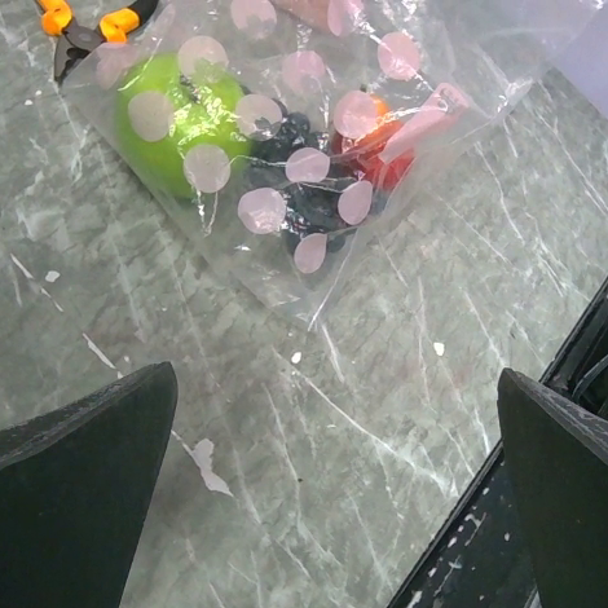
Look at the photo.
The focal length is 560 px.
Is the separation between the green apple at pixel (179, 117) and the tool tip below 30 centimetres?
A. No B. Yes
B
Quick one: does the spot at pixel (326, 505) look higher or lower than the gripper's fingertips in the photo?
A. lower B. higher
A
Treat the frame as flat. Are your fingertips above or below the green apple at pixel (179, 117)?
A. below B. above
A
